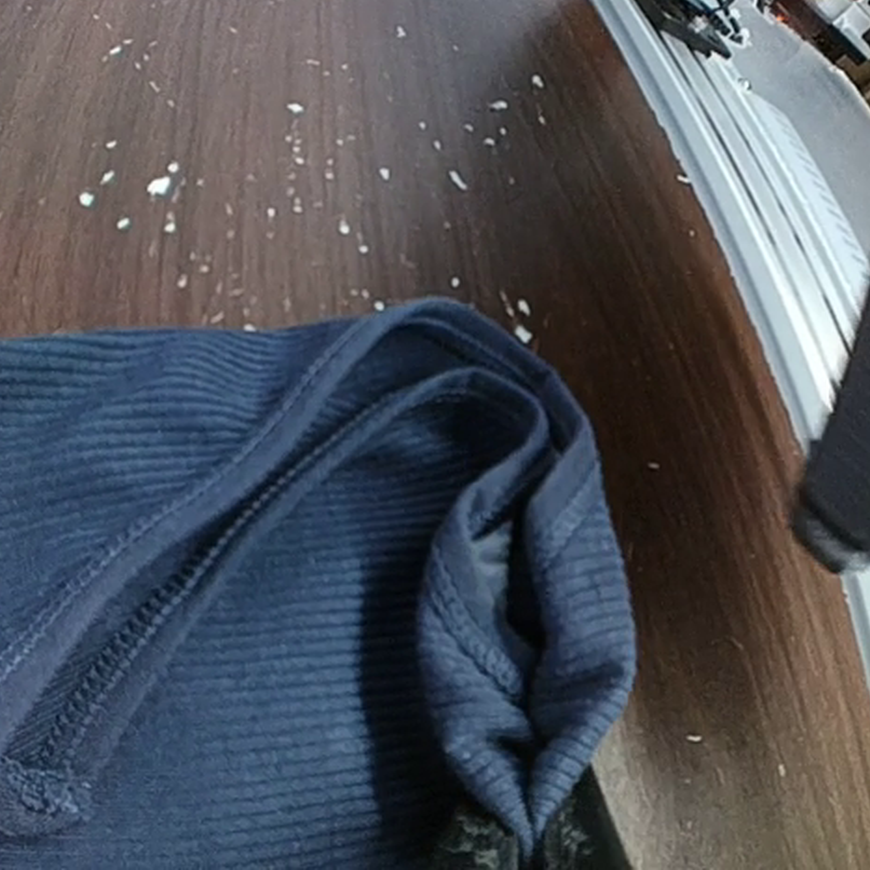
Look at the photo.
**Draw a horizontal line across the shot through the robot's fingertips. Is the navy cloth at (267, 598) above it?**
Yes.

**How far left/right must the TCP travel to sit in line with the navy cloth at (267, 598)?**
For the navy cloth at (267, 598): 1.5 inches left.

